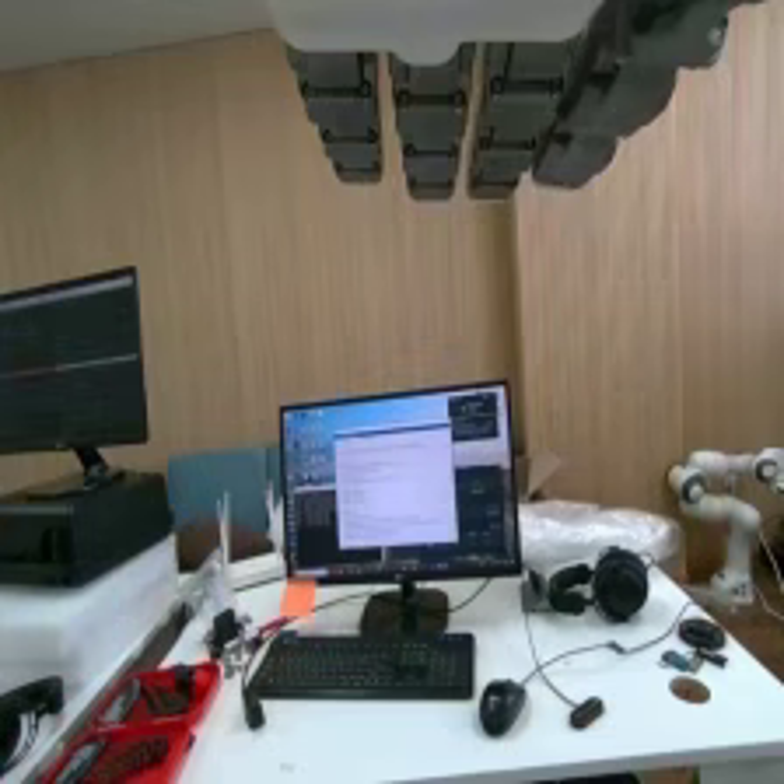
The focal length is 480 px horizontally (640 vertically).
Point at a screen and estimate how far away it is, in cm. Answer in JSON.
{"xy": [397, 491], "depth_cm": 108.8}
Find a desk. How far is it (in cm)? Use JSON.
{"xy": [351, 726], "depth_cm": 82.3}
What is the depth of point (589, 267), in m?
2.451
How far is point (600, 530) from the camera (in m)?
1.127
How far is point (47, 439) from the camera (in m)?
1.227
